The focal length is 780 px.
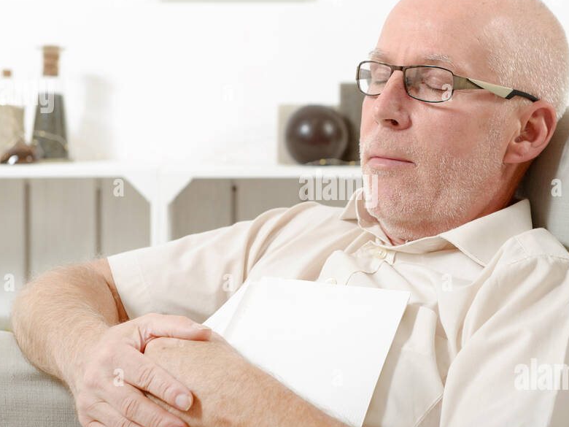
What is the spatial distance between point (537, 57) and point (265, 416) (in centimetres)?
65

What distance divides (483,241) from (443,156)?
14 centimetres

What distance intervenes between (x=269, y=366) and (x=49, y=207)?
169cm

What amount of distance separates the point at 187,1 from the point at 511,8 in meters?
1.54

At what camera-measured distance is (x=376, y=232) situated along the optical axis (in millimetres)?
1215

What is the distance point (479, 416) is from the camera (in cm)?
84

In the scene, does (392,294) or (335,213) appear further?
(335,213)

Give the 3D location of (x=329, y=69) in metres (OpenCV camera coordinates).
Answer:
(0.14, -0.45, 2.44)

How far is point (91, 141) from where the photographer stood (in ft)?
8.33

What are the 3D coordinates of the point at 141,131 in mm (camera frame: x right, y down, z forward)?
(-452, -262, 2523)

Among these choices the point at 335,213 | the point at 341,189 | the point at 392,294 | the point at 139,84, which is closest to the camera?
the point at 392,294

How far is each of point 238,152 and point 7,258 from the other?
81 centimetres

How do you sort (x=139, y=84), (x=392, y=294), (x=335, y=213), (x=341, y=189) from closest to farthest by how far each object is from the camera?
(x=392, y=294) < (x=335, y=213) < (x=341, y=189) < (x=139, y=84)

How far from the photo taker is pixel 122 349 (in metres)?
1.03

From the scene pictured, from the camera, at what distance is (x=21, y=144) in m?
2.27

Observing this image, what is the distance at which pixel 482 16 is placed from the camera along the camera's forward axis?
111 centimetres

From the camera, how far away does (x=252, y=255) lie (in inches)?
51.6

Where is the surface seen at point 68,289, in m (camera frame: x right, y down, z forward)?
(-0.34, 0.12, 1.26)

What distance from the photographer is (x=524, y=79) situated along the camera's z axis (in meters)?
1.11

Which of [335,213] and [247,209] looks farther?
[247,209]

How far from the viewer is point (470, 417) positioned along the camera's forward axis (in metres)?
0.85

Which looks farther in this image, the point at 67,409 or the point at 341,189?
the point at 341,189

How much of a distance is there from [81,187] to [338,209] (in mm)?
1397
